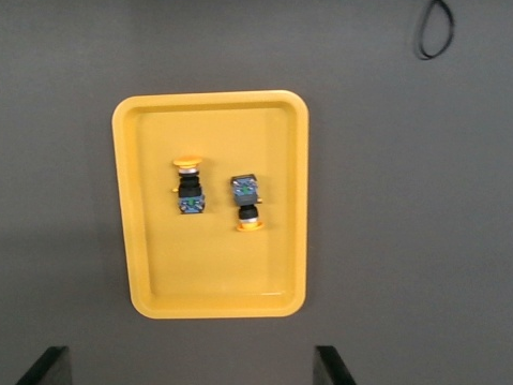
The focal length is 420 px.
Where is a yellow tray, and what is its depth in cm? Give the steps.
Position in the image: (195, 267)
Opposite edges: (209, 93), (214, 316)
Size in the image = √((214 - 209)² + (316 - 93)²) = 223 px
Physical size ≈ 33.4 cm
Depth = focal length × physical size / size in the image = 420 × 33.4 / 223 = 62.9 cm
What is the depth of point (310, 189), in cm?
61.0
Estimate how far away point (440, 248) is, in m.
0.623
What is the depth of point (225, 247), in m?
0.641
